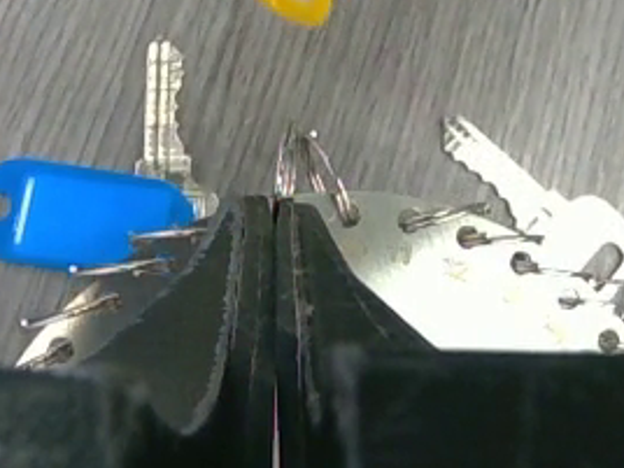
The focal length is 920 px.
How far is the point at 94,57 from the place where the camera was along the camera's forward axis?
0.657ft

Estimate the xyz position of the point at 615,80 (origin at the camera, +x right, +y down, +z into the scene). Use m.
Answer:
(0.070, -0.036, 0.210)

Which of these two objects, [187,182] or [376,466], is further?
[187,182]

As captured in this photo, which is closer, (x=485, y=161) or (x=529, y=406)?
(x=529, y=406)

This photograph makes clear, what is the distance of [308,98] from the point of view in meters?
0.203

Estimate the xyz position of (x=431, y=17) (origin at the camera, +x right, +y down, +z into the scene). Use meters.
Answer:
(0.028, -0.050, 0.208)

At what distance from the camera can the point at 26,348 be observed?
0.192 m

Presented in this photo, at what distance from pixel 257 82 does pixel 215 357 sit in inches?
4.92

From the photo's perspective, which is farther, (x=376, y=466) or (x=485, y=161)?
(x=485, y=161)

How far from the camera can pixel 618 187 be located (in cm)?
20.7

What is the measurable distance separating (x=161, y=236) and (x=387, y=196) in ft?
0.160

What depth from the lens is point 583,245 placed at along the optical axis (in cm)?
20.3

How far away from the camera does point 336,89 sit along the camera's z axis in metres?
0.204

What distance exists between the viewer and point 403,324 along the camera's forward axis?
0.096m

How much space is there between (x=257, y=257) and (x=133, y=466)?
3.07 inches

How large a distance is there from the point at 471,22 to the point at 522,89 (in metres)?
0.020

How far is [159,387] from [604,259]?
0.485 ft

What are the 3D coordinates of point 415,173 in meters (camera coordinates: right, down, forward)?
(0.023, -0.014, 0.203)

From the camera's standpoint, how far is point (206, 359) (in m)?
0.086

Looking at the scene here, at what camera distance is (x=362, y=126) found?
0.203 meters

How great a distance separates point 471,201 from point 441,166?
1.0 cm
